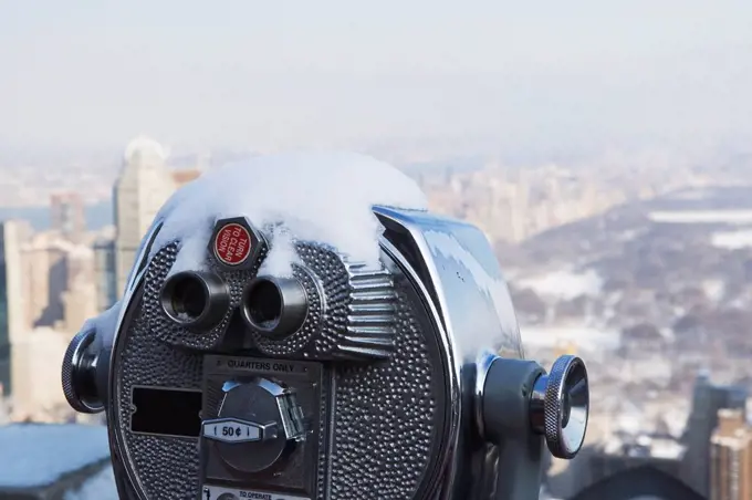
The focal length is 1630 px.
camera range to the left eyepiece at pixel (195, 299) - 1.31 meters.
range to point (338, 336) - 1.26 meters.
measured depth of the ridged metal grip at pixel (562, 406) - 1.27 meters.
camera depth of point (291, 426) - 1.28 meters.
